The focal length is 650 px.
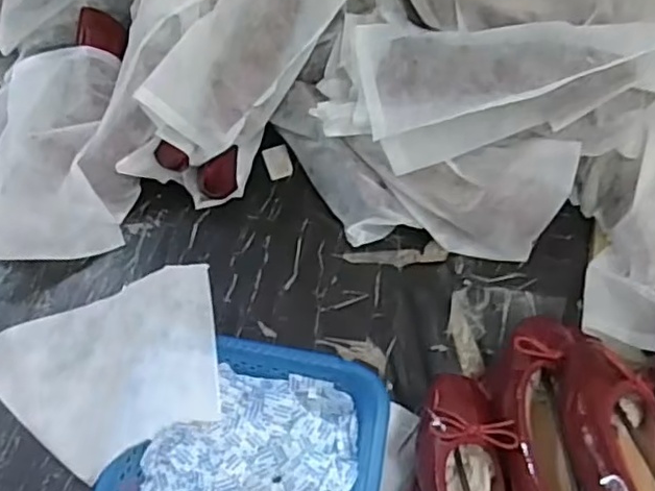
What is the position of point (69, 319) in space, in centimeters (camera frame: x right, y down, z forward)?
(-27.4, 7.9, 67.3)

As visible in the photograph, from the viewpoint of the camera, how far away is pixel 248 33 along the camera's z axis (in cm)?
73.7

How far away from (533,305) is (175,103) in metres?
0.442

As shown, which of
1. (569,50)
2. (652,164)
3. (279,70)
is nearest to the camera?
(569,50)

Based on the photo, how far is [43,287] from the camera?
2.488 feet

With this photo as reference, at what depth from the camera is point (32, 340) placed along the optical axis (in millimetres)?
665

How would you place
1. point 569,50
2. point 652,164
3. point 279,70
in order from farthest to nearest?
point 279,70
point 652,164
point 569,50

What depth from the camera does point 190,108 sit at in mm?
704

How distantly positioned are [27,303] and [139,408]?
260 millimetres

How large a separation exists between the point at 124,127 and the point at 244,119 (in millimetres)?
141

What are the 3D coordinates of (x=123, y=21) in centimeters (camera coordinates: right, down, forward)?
(-26.9, -29.6, 83.0)

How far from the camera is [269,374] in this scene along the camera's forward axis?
637mm

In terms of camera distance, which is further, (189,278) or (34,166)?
(34,166)

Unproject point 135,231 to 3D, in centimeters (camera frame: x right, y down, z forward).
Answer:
(-23.6, -1.7, 78.0)

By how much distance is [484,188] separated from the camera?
698 mm

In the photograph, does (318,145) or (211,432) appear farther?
(318,145)

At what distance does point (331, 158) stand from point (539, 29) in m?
0.253

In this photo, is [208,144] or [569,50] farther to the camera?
[208,144]

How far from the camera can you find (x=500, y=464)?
577mm

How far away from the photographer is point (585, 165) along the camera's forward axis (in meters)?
0.757

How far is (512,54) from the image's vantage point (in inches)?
24.82

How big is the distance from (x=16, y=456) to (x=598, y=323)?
59.9 centimetres

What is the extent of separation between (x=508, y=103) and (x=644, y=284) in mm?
212
